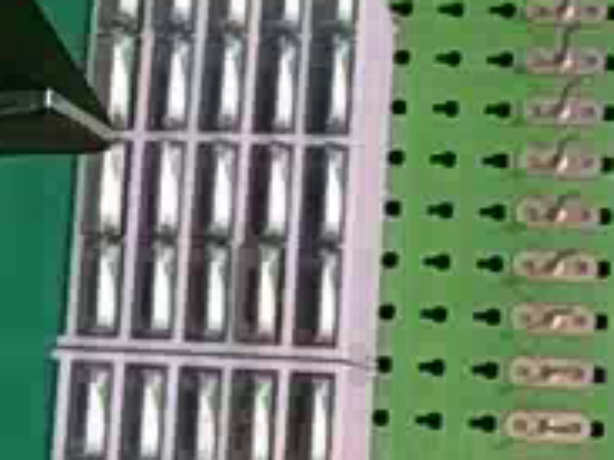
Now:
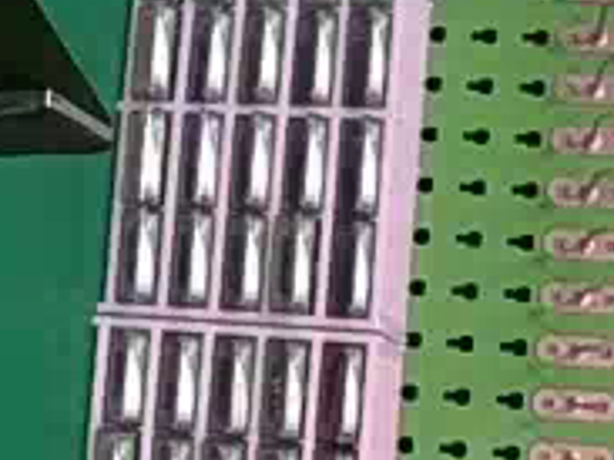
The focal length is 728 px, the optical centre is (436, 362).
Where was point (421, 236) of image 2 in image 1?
[389, 260]
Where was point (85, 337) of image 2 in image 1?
[46, 371]
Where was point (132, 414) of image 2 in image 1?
[95, 450]
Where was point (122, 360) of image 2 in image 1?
[85, 395]
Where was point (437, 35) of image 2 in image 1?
[402, 58]
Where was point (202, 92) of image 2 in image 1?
[163, 120]
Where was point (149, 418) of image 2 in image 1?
[113, 453]
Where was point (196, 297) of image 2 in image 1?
[159, 328]
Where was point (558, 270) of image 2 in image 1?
[527, 292]
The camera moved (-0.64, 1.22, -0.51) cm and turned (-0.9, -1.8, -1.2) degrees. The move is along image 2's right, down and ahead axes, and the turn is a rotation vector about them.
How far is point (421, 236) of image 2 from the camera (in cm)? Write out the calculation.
Match in image 1: (389, 260)
Lens distortion: small
With the camera's turn undone = (389, 260) rotated by (0.9, 1.8, 1.2) degrees = (414, 248)
Parallax in y = 248 - 236 = 12 px
Pixels from centre = 248 - 362 = -114 px
Depth = (focal length * move down - pixels from centre * move ahead) / parallax = (728 * 1.22 - (-114) * (-0.51)) / 12 = (888.16 - 58.14) / 12 = 830.02 / 12 = 69.2 cm
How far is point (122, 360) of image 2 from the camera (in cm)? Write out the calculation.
Match in image 1: (85, 395)
Lens distortion: small
With the camera's turn undone = (85, 395) rotated by (0.9, 1.8, 1.2) degrees = (112, 376)
Parallax in y = 376 - 360 = 16 px
Pixels from centre = 376 - 362 = 14 px
Depth = (focal length * move down - pixels from centre * move ahead) / parallax = (728 * 1.22 - 14 * (-0.51)) / 16 = (888.16 - (-7.14)) / 16 = 895.3 / 16 = 56.0 cm
